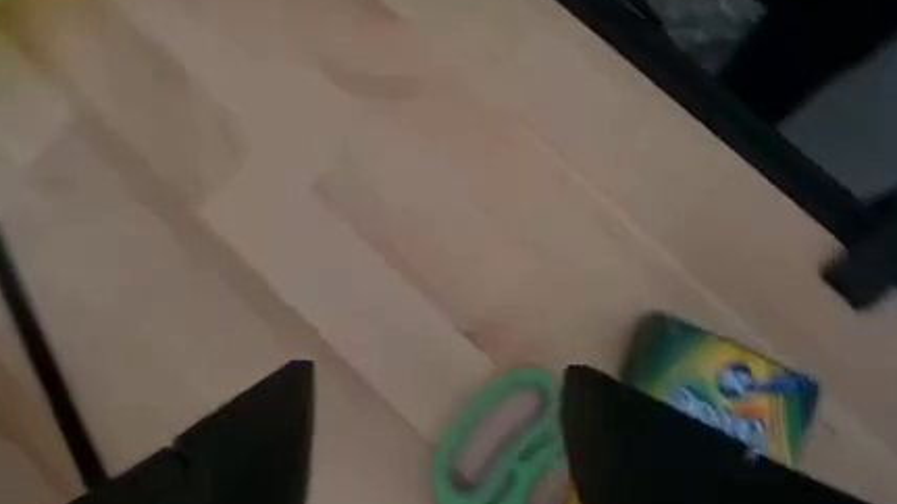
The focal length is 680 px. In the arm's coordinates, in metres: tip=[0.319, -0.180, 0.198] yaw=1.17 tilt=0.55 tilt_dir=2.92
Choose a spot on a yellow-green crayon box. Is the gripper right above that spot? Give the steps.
Yellow-green crayon box: at (725, 402)
Spot straight below the gripper: (463, 411)
Error right in the picture ≈ 0.102 m
Error up in the picture ≈ 0.003 m
Picture right, in the arm's axes = (cos(yaw), sin(yaw)) = (cos(1.17), sin(1.17)) = (0.390, 0.921)
Picture up, in the arm's axes = (-sin(yaw), cos(yaw)) = (-0.921, 0.390)
Move = error right * picture right + error up * picture up = 0.102 * (0.390, 0.921) + 0.003 * (-0.921, 0.390) = (0.037, 0.095) m
Target = tip + move = (0.319, -0.180) + (0.037, 0.095) = (0.356, -0.085) m
Length of the move = sqrt(0.037^2 + 0.095^2) = 0.102 m
Lined up (within 0.02 m)? 0.102 >= 0.02, so no
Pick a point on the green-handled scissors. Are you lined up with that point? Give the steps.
Green-handled scissors: at (494, 482)
Spot straight below the gripper: (463, 411)
Error right in the picture ≈ 0.013 m
Error up in the picture ≈ -0.030 m
Picture right, in the arm's axes = (cos(yaw), sin(yaw)) = (cos(1.17), sin(1.17)) = (0.390, 0.921)
Picture up, in the arm's axes = (-sin(yaw), cos(yaw)) = (-0.921, 0.390)
Move = error right * picture right + error up * picture up = 0.013 * (0.390, 0.921) + (-0.030) * (-0.921, 0.390) = (0.033, 0.000) m
Target = tip + move = (0.319, -0.180) + (0.033, 0.000) = (0.352, -0.180) m
Length of the move = sqrt(0.033^2 + 0.000^2) = 0.033 m
Lined up (within 0.02 m)? 0.033 >= 0.02, so no
